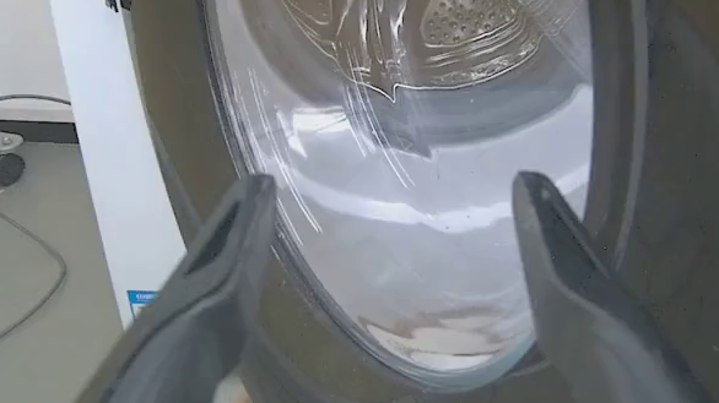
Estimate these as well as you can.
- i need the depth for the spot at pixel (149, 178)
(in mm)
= 539
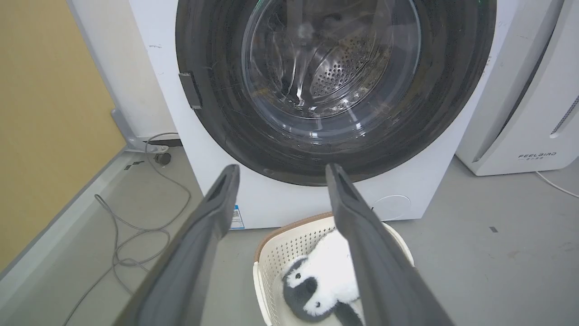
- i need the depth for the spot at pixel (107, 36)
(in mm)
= 803
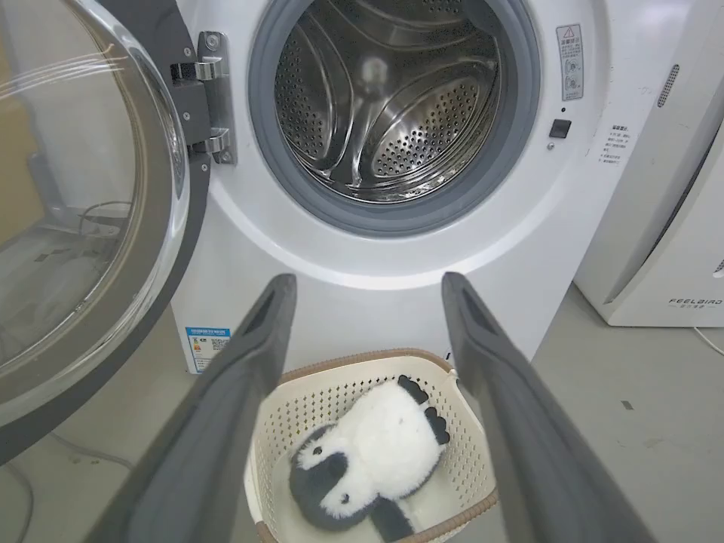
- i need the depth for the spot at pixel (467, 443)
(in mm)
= 497
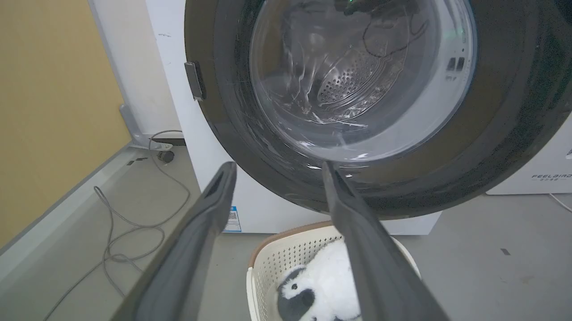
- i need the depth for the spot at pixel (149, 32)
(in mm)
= 812
